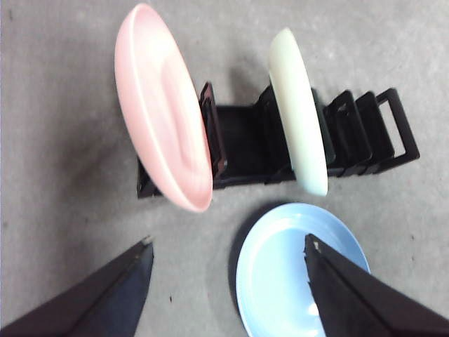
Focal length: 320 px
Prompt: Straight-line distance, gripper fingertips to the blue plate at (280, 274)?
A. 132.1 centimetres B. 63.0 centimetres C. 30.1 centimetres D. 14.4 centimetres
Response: C

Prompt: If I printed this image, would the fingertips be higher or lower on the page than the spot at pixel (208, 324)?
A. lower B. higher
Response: B

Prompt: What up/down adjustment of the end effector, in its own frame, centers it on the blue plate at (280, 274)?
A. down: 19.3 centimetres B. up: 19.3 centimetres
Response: A

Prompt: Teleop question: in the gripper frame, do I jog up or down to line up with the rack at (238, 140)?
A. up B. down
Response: B

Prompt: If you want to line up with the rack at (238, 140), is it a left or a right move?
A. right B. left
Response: A

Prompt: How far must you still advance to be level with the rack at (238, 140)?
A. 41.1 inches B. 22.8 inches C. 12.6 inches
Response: C

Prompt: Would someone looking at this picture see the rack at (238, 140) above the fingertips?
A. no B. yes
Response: B

